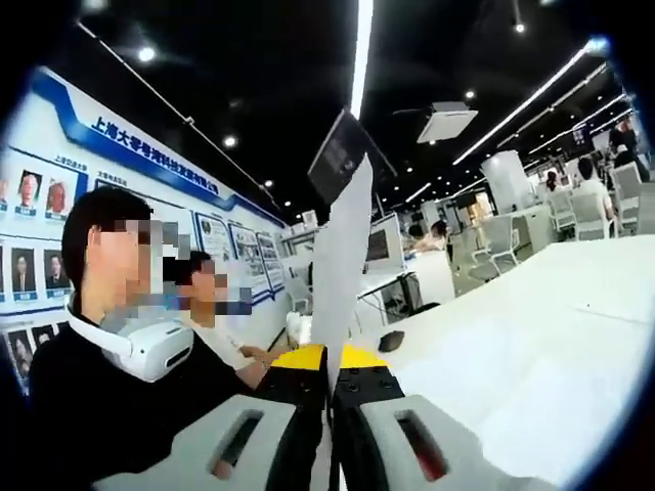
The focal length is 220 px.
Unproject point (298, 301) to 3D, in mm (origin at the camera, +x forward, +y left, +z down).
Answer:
(3021, 426, 759)

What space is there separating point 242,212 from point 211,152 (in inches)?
44.68

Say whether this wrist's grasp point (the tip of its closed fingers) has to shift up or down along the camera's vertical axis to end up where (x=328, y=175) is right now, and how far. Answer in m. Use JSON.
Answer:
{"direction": "up", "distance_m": 0.436}

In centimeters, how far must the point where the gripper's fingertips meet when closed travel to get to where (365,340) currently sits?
56.6

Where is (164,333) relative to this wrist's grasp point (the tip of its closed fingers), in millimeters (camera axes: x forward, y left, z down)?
(115, 264, 77)

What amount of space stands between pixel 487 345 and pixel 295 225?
517.2cm

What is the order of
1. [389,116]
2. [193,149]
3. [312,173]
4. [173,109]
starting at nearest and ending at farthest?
[312,173], [173,109], [193,149], [389,116]

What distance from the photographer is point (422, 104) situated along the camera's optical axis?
247.4 cm

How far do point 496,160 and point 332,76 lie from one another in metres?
5.61

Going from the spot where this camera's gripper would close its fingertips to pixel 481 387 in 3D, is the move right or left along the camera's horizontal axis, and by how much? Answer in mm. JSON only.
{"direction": "right", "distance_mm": 243}

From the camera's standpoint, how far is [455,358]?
0.35 meters

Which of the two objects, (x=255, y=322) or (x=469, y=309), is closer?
(x=469, y=309)

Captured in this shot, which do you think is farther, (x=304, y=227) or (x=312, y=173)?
(x=304, y=227)

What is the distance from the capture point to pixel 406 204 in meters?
5.54

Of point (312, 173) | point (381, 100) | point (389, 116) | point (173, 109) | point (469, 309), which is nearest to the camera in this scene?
point (469, 309)

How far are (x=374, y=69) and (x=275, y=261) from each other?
384.8cm

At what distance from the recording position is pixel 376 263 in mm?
1033

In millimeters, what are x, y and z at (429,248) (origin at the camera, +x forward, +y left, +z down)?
(2509, -1276, -5)

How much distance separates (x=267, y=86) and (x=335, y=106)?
0.97 m

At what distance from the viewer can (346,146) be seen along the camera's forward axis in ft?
2.78

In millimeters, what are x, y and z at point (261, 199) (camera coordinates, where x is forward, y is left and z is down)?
(4340, 1406, -1028)

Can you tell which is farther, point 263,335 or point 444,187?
point 444,187

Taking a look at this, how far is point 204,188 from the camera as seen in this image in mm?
2210

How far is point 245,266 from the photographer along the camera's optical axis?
9.191 ft

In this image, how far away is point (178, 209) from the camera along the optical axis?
5.387 feet

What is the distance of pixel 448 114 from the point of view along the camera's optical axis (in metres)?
2.29

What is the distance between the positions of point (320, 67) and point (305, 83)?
0.28 m
